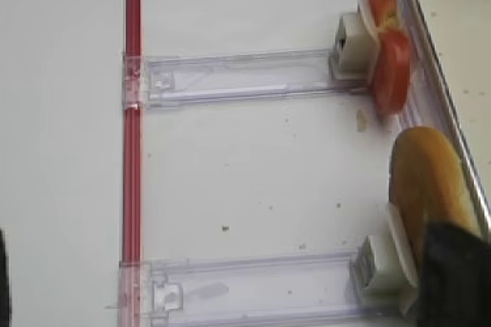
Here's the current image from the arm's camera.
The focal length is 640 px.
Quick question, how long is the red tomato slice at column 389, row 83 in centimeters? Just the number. 4.8
